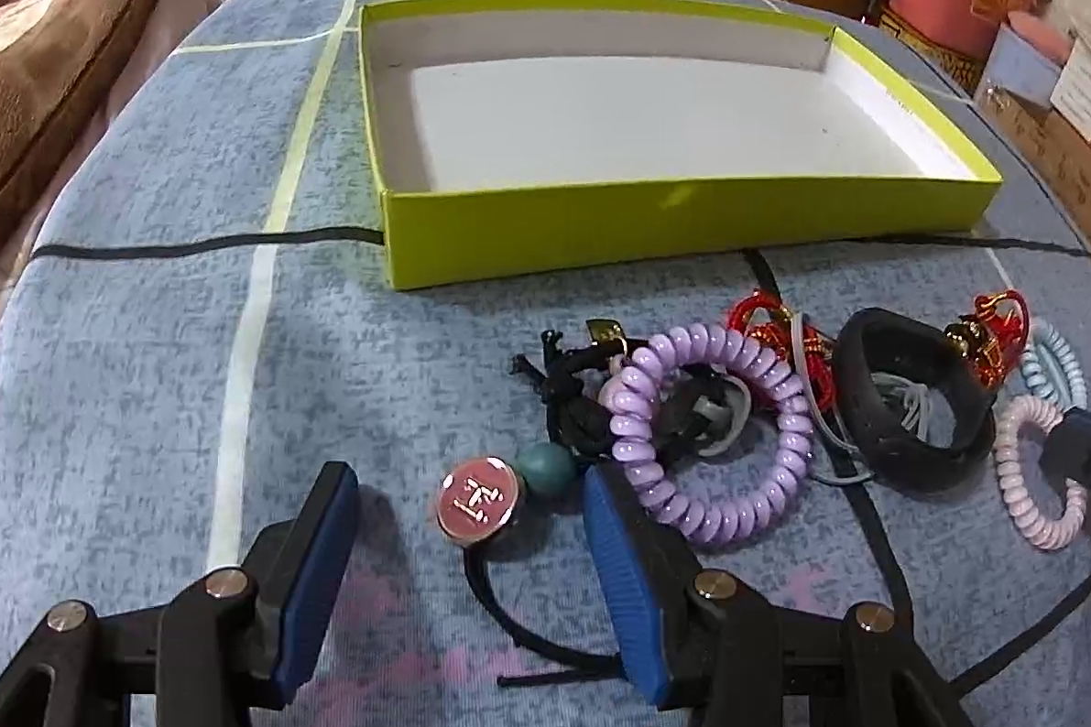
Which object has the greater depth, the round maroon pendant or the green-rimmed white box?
green-rimmed white box
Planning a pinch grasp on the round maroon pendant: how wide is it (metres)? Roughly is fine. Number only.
0.02
